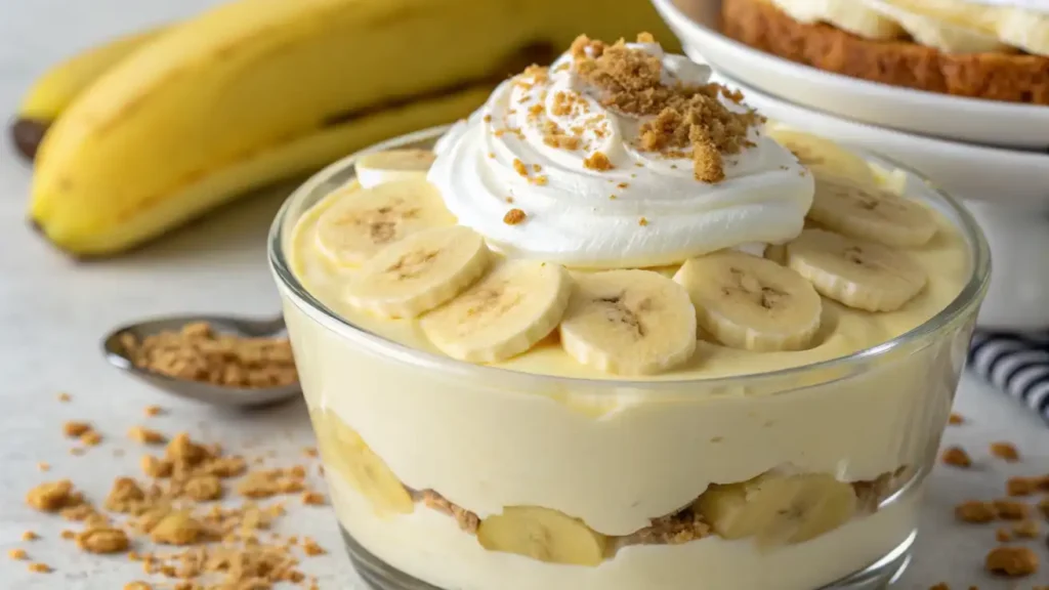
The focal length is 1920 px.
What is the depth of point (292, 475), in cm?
49.9
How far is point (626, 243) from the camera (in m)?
0.417
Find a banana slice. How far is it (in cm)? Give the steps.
Position in the image: (779, 507)
Edges: (701, 511), (856, 503)
Span in pixels = √((856 − 701)² + (511 − 503)²) = 155 px
Actual span ≈ 3.2 cm
Distance = focal length × actual span / span in pixels = 1920 × 3.2 / 155 = 39.6 cm
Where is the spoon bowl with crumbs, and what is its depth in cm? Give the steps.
Position in the image: (209, 356)
Edges: (101, 344), (295, 370)
Span in pixels = √((295 − 101)² + (370 − 344)²) = 196 px
Actual span ≈ 5.4 cm
Distance = focal length × actual span / span in pixels = 1920 × 5.4 / 196 = 52.9 cm
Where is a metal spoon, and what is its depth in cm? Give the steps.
Position in the image: (201, 386)
Edges: (101, 344), (301, 388)
Span in pixels = √((301 − 101)² + (388 − 344)²) = 205 px
Actual span ≈ 5.5 cm
Distance = focal length × actual span / span in pixels = 1920 × 5.5 / 205 = 51.5 cm
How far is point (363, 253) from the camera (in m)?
0.435
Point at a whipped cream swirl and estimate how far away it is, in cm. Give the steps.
Position in the image: (605, 195)
Edges: (438, 154), (806, 207)
Span in pixels = √((806 − 438)² + (207 − 154)²) = 372 px
Actual span ≈ 8.3 cm
Distance = focal length × actual span / span in pixels = 1920 × 8.3 / 372 = 42.8 cm
